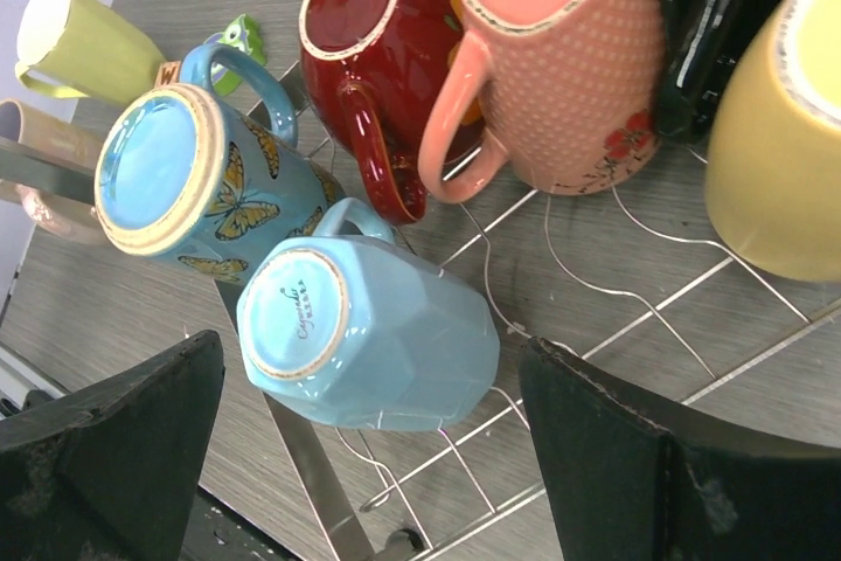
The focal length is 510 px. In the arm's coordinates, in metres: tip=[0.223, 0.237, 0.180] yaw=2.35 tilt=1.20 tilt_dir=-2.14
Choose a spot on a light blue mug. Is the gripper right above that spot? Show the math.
Light blue mug: pixel (369, 338)
Going straight down, the gripper lands at: (428, 362)
Error right in the image ≈ -0.008 m
Error up in the image ≈ 0.006 m
Image right, in the arm's axes = (cos(yaw), sin(yaw)) = (cos(2.35), sin(2.35)) = (-0.703, 0.711)
Image up, in the arm's axes = (-sin(yaw), cos(yaw)) = (-0.711, -0.703)
Move = error right × image right + error up × image up = -0.008 × (-0.703, 0.711) + 0.006 × (-0.711, -0.703) = (0.001, -0.010) m
Target = tip + move = (0.223, 0.237) + (0.001, -0.010) = (0.224, 0.227) m
Distance to move = √(0.001² + (-0.010)²) = 0.010 m
Lined up (within 0.02 m)? 0.010 < 0.02, so yes
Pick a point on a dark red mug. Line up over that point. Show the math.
Dark red mug: pixel (376, 43)
Going straight down, the gripper lands at: (428, 362)
Error right in the image ≈ -0.016 m
Error up in the image ≈ 0.141 m
Image right, in the arm's axes = (cos(yaw), sin(yaw)) = (cos(2.35), sin(2.35)) = (-0.703, 0.711)
Image up, in the arm's axes = (-sin(yaw), cos(yaw)) = (-0.711, -0.703)
Move = error right × image right + error up × image up = -0.016 × (-0.703, 0.711) + 0.141 × (-0.711, -0.703) = (-0.089, -0.110) m
Target = tip + move = (0.223, 0.237) + (-0.089, -0.110) = (0.134, 0.127) m
Distance to move = √((-0.089)² + (-0.110)²) = 0.141 m
Already lined up (within 0.02 m)? 0.141 ≥ 0.02, so no
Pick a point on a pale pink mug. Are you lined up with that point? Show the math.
Pale pink mug: pixel (558, 61)
Going straight down, the gripper lands at: (428, 362)
Error right in the image ≈ 0.059 m
Error up in the image ≈ 0.095 m
Image right, in the arm's axes = (cos(yaw), sin(yaw)) = (cos(2.35), sin(2.35)) = (-0.703, 0.711)
Image up, in the arm's axes = (-sin(yaw), cos(yaw)) = (-0.711, -0.703)
Move = error right × image right + error up × image up = 0.059 × (-0.703, 0.711) + 0.095 × (-0.711, -0.703) = (-0.109, -0.025) m
Target = tip + move = (0.223, 0.237) + (-0.109, -0.025) = (0.114, 0.212) m
Distance to move = √((-0.109)² + (-0.025)²) = 0.112 m
Lined up (within 0.02 m)? 0.112 ≥ 0.02, so no
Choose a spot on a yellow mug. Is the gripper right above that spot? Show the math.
Yellow mug: pixel (81, 46)
Going straight down, the gripper lands at: (428, 362)
Error right in the image ≈ -0.322 m
Error up in the image ≈ 0.291 m
Image right, in the arm's axes = (cos(yaw), sin(yaw)) = (cos(2.35), sin(2.35)) = (-0.703, 0.711)
Image up, in the arm's axes = (-sin(yaw), cos(yaw)) = (-0.711, -0.703)
Move = error right × image right + error up × image up = -0.322 × (-0.703, 0.711) + 0.291 × (-0.711, -0.703) = (0.019, -0.434) m
Target = tip + move = (0.223, 0.237) + (0.019, -0.434) = (0.242, -0.197) m
Distance to move = √(0.019² + (-0.434)²) = 0.434 m
Lined up (within 0.02 m)? 0.434 ≥ 0.02, so no
